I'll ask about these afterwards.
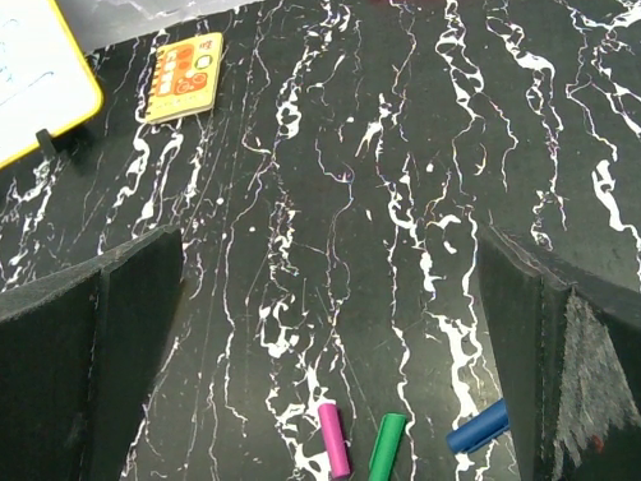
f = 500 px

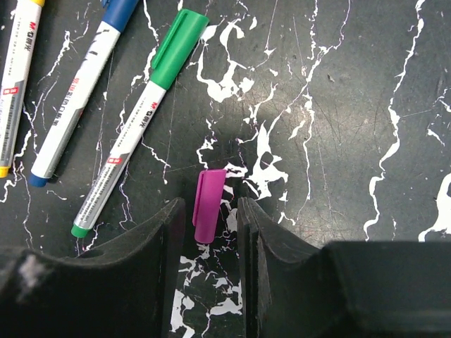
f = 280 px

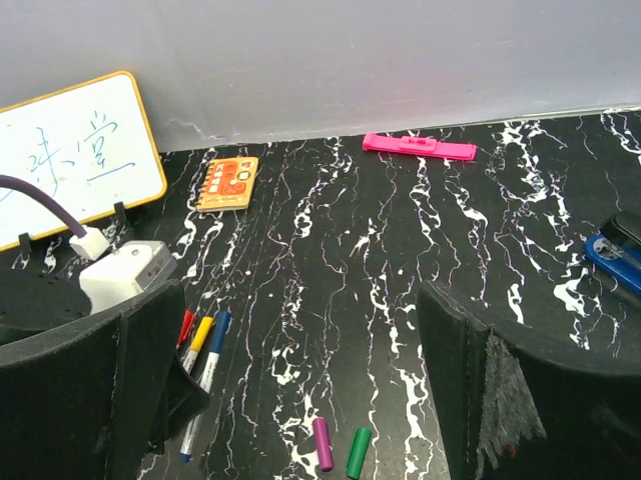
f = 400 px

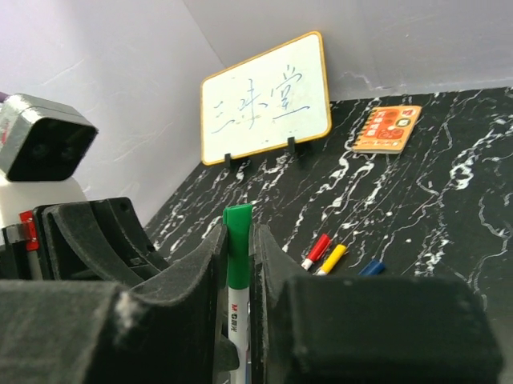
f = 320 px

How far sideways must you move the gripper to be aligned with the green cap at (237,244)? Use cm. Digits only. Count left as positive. 0.1
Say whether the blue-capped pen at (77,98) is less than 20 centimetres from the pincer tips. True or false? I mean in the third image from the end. True.
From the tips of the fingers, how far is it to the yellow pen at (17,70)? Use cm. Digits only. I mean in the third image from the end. 12.6
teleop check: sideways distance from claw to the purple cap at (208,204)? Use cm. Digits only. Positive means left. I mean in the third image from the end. 0.1
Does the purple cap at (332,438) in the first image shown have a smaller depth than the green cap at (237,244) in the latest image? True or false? False.
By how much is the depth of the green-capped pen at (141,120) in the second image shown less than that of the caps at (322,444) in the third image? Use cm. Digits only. 20.6
